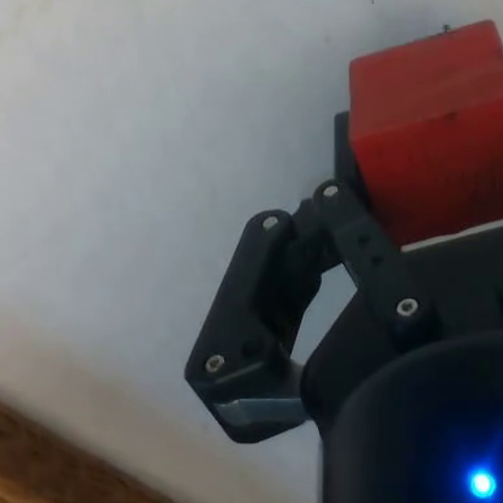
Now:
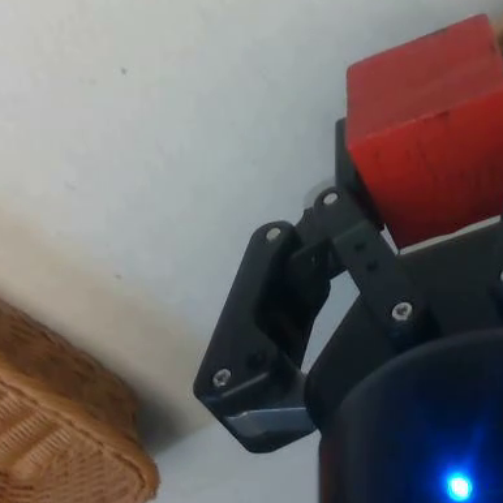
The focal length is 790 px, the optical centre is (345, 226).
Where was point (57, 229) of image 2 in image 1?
[149, 388]
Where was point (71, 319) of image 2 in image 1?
[147, 465]
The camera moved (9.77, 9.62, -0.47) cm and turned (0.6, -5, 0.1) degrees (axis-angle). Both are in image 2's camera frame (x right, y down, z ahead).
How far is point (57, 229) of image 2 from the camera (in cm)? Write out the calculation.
Match in image 1: (149, 388)
Lens distortion: small
Without the rotation = (149, 388) rotated by (-0.6, 5, -0.1) degrees = (221, 394)
Parallax in y = 394 − 229 = 165 px
Pixels from centre = 394 − 226 = 168 px
Depth = (focal length × move down − pixels from centre × move ahead) / parallax = (790 × 9.62 − 168 × (-0.47)) / 165 = (7599.8 − (-78.96)) / 165 = 7678.76 / 165 = 46.5 cm
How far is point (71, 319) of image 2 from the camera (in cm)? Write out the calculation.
Match in image 1: (147, 465)
Lens distortion: small
Without the rotation = (147, 465) rotated by (-0.6, 5, -0.1) degrees = (219, 470)
Parallax in y = 470 − 319 = 151 px
Pixels from centre = 470 − 226 = 244 px
Depth = (focal length × move down − pixels from centre × move ahead) / parallax = (790 × 9.62 − 244 × (-0.47)) / 151 = (7599.8 − (-114.68)) / 151 = 7714.48 / 151 = 51.1 cm
